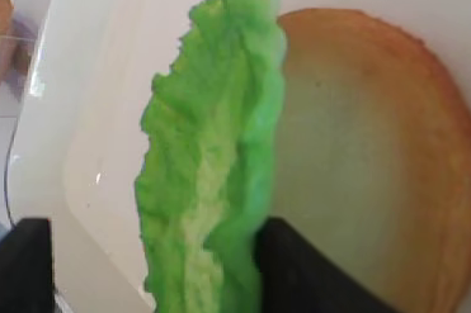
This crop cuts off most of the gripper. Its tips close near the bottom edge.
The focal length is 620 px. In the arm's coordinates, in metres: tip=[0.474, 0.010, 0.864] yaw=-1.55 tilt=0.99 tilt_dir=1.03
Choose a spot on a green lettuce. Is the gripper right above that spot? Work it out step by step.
Green lettuce: at (203, 188)
Going straight down, the gripper lands at: (170, 299)
Gap right in the image ≈ 0.008 m
Gap up in the image ≈ 0.022 m
Image right, in the arm's axes = (cos(yaw), sin(yaw)) = (cos(-1.55), sin(-1.55)) = (0.021, -1.000)
Image up, in the arm's axes = (-sin(yaw), cos(yaw)) = (1.000, 0.021)
Move = gap right · image right + gap up · image up = 0.008 · (0.021, -1.000) + 0.022 · (1.000, 0.021) = (0.022, -0.008) m
Target = tip + move = (0.474, 0.010) + (0.022, -0.008) = (0.496, 0.002) m
Length of the move = √(0.022² + (-0.008)²) = 0.023 m
Lined up (within 0.02 m)? 0.023 ≥ 0.02, so no
